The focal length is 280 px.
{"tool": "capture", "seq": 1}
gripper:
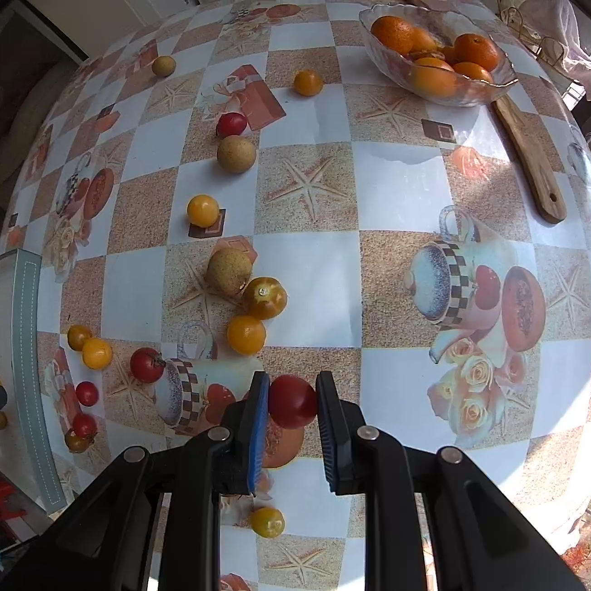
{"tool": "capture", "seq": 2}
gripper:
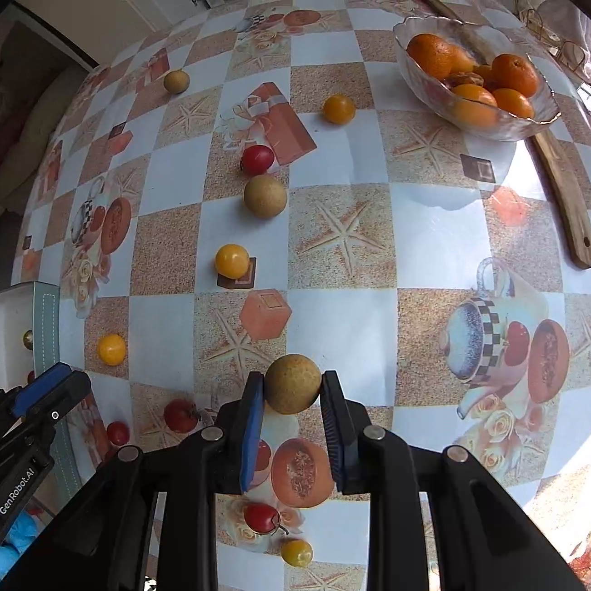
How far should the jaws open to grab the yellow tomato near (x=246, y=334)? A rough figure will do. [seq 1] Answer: 2 centimeters.
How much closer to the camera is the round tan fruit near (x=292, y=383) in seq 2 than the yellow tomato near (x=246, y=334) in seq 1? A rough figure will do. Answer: 4 centimeters.
